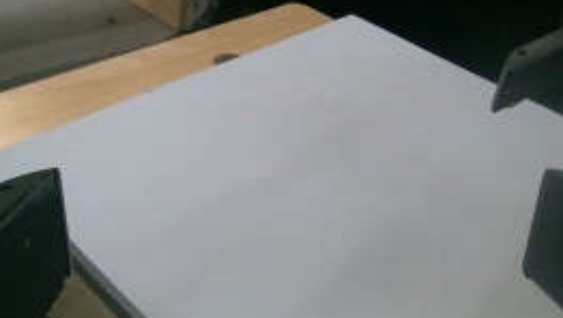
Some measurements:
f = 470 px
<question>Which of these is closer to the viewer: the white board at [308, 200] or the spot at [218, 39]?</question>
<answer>white board at [308, 200]</answer>
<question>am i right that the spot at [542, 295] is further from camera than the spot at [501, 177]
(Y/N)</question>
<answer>N</answer>
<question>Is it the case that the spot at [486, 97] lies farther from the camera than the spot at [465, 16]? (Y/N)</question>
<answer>N</answer>
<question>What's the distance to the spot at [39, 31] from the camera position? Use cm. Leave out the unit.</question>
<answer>178.0</answer>
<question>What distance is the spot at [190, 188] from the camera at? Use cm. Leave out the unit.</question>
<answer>37.8</answer>
